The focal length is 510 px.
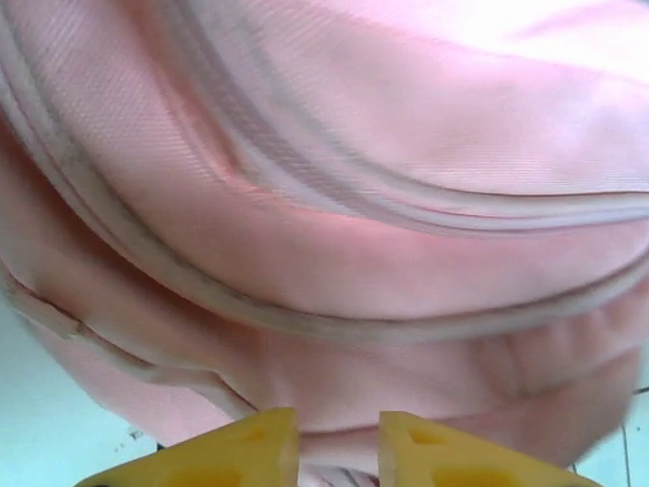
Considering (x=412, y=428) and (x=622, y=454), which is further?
(x=622, y=454)

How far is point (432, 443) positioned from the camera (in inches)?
3.03

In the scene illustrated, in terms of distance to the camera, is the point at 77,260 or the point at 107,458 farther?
the point at 107,458

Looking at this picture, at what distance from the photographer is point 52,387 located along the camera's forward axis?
0.143 metres

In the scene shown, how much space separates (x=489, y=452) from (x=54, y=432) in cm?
12.3

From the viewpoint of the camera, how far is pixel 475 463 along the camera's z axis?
71 mm

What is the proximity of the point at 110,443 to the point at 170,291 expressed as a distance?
2.66 inches

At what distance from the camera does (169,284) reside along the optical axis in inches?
4.28

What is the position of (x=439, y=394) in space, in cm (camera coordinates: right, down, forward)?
(3.0, 3.9, 13.1)

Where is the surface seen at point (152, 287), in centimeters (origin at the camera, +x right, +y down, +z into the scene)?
(-3.8, 1.0, 11.4)

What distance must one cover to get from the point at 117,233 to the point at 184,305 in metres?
0.022

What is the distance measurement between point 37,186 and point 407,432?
8.9 centimetres

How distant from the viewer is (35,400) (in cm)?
14.0

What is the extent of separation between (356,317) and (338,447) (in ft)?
0.103

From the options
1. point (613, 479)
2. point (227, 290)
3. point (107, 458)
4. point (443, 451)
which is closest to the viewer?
point (443, 451)

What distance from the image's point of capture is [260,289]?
112 mm

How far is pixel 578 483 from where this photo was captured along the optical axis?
0.065 m

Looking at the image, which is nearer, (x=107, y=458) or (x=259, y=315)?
(x=259, y=315)

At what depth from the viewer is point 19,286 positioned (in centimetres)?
11.9

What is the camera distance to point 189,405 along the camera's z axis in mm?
143

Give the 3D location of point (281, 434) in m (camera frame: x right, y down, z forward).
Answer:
(-0.007, 0.030, 0.079)

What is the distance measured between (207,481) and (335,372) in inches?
2.06

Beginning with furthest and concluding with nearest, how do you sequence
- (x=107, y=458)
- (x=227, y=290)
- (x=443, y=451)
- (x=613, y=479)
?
(x=613, y=479) > (x=107, y=458) > (x=227, y=290) > (x=443, y=451)
